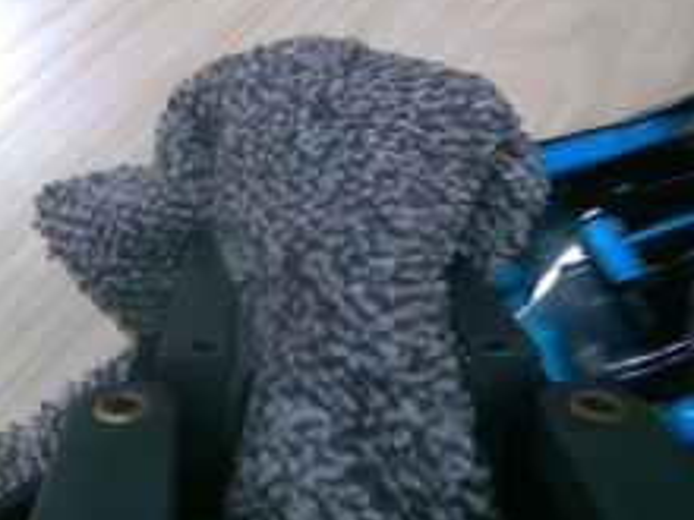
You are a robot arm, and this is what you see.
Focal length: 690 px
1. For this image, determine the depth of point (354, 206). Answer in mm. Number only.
77
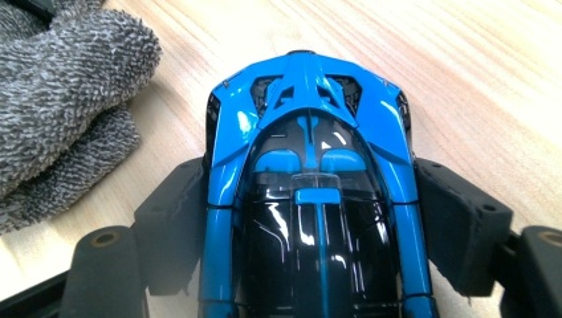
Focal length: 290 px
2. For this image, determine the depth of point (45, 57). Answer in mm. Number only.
96
